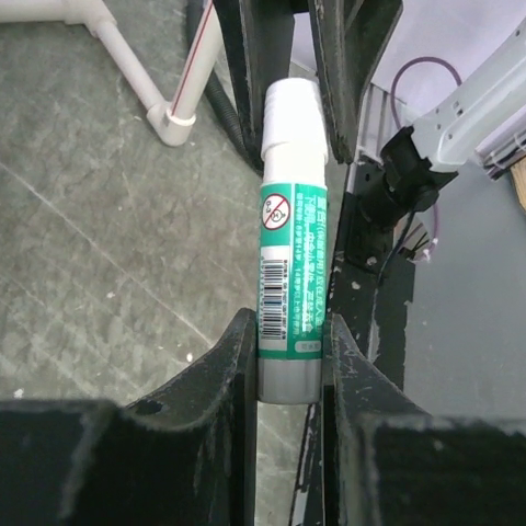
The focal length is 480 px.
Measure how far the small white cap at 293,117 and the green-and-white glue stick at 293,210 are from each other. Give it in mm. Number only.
27
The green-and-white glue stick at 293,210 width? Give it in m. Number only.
0.018
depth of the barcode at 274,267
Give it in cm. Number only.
12.7
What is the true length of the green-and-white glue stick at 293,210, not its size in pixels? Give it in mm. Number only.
89
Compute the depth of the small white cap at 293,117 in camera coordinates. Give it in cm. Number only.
13.2
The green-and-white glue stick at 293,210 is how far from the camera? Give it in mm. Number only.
128
